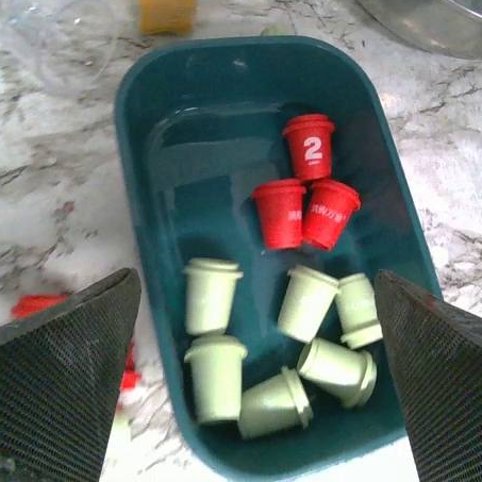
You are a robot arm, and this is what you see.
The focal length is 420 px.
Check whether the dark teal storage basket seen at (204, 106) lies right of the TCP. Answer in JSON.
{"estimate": false}
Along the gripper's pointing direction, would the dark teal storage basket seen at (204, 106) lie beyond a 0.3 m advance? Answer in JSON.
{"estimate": false}
